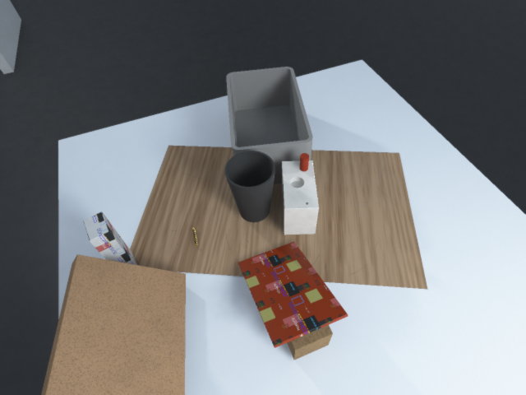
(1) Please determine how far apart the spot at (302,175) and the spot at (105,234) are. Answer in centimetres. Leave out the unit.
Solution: 28
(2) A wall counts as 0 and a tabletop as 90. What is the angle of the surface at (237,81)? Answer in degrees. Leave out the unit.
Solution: 0
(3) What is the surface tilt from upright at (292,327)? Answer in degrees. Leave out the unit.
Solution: 66
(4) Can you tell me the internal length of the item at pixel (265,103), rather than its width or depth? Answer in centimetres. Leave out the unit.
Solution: 20
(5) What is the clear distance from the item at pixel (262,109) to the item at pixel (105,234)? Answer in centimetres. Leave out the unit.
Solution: 20
